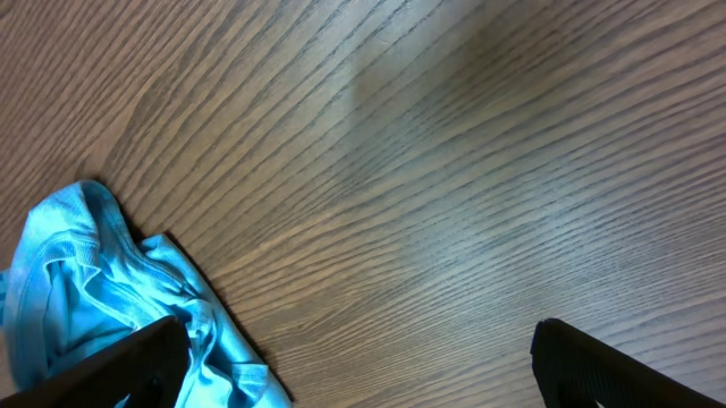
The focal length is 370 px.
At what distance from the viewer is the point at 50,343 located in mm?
290

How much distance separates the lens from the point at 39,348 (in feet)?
0.940

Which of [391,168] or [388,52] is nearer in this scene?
[388,52]

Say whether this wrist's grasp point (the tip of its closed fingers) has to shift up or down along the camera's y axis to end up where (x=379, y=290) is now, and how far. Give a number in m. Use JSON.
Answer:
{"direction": "down", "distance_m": 0.027}

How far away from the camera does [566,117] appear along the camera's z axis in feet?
0.595

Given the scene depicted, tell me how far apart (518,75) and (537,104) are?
18mm

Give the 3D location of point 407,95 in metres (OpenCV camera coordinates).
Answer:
(0.025, -0.056, 0.192)

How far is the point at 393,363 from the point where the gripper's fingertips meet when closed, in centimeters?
21.9

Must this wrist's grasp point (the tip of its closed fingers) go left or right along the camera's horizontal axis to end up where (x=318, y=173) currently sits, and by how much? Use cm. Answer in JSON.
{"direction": "left", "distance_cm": 2.5}

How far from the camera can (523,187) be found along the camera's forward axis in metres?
0.203

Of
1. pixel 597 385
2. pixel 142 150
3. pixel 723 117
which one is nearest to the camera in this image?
pixel 597 385

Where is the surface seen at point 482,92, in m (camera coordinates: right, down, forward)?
(0.062, -0.055, 0.184)

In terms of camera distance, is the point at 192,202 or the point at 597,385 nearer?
the point at 597,385

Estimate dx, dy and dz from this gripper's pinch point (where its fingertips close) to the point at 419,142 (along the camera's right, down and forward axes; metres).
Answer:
(0.033, -0.068, 0.108)

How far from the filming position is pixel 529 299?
0.237m

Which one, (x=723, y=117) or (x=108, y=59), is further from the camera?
(x=108, y=59)

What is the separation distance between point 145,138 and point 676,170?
30.4cm

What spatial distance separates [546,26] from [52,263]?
0.345m

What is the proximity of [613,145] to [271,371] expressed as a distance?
0.309 meters

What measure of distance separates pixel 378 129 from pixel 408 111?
0.77 inches

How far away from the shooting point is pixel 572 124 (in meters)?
0.182

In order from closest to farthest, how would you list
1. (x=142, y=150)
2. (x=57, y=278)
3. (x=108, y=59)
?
1. (x=108, y=59)
2. (x=142, y=150)
3. (x=57, y=278)

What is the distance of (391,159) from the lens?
0.690ft

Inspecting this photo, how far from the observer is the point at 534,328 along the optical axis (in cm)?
24.7

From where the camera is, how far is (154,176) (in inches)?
9.82

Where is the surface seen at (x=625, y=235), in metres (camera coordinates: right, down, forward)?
(0.149, 0.018, 0.204)

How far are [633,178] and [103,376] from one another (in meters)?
0.229
